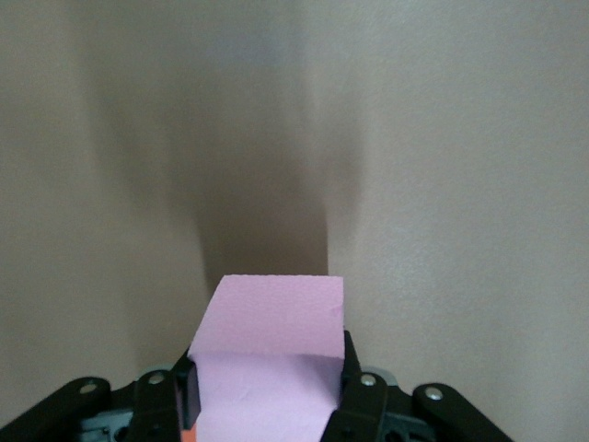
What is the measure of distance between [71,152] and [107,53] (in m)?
0.058

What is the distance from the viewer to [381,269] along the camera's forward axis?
0.667ft

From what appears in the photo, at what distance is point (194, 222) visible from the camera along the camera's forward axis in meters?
0.205

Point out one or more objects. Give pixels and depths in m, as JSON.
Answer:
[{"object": "pink block", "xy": [277, 314], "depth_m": 0.138}]

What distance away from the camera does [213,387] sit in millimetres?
122

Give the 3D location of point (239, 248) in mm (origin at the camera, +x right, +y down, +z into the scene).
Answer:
(-33, 13, 207)

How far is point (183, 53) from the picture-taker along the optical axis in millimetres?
181

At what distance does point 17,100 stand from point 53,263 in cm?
9.6

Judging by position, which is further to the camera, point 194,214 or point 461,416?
point 194,214

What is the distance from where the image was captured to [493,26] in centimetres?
16.6

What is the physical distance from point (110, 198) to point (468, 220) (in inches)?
7.93

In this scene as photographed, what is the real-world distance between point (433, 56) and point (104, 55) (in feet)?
0.549

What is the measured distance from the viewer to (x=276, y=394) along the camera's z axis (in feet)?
0.400

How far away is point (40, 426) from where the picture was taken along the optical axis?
9.1cm

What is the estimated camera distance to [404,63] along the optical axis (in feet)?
0.570

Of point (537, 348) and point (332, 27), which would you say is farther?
point (537, 348)

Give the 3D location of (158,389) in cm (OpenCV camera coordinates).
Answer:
(-4.3, 5.1, 10.9)

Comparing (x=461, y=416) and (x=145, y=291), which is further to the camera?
(x=145, y=291)
